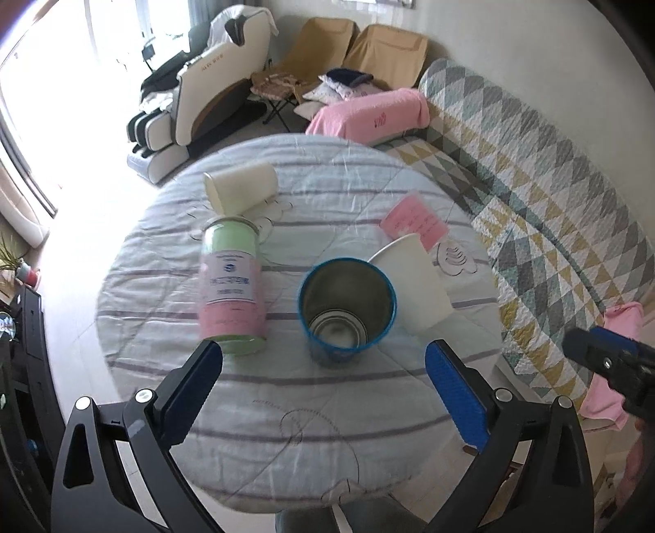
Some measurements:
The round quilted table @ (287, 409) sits 22 cm from the camera.
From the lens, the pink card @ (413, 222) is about 27 cm away.
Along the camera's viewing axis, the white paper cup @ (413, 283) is 23 cm out.
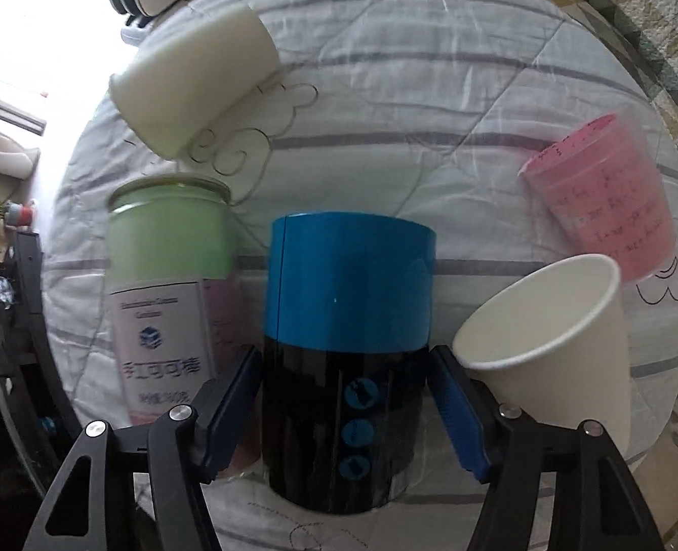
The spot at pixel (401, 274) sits 10 cm from the camera.
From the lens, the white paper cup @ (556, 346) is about 7 cm away.
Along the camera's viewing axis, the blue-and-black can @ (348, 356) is 9 cm out.
